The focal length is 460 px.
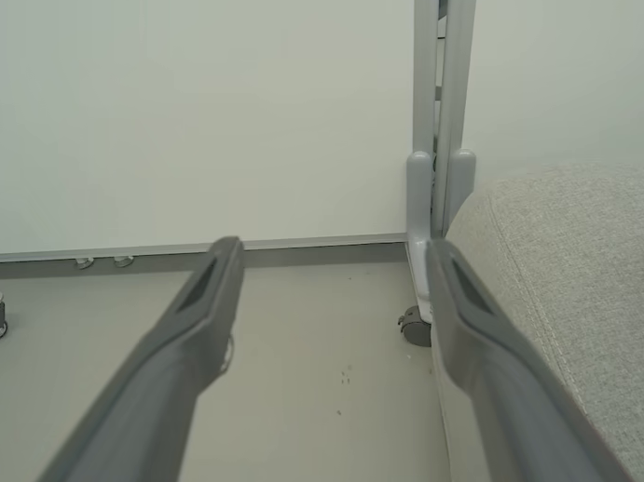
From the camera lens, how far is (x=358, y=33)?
2.064ft

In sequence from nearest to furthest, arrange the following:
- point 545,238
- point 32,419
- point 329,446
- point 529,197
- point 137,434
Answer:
point 137,434, point 545,238, point 529,197, point 329,446, point 32,419

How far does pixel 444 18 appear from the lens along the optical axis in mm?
622

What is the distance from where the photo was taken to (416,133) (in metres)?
0.71

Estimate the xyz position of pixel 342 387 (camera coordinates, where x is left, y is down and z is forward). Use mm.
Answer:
(-29, 210, 669)

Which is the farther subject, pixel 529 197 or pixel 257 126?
pixel 257 126

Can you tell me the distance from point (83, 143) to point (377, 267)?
1.832ft

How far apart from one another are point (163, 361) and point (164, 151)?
72.7cm

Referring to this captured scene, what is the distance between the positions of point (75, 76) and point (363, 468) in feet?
2.25

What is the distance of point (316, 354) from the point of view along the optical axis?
2.365ft

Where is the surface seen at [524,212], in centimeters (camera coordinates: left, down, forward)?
(-17.5, -2.5, 39.6)

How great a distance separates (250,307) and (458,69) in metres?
0.51

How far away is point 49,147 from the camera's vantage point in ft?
2.45

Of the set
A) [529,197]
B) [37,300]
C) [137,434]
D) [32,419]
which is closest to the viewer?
[137,434]

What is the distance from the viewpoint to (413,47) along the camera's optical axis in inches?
25.14

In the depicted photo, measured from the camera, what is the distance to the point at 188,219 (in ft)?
2.70

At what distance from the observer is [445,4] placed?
61.2 cm

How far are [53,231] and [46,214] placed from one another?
38 mm

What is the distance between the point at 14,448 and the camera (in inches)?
25.23

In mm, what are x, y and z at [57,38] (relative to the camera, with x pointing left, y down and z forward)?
(389, -297, 643)

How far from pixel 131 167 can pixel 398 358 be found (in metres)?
0.54

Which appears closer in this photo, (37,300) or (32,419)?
(32,419)

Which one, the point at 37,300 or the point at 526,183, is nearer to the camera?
the point at 526,183
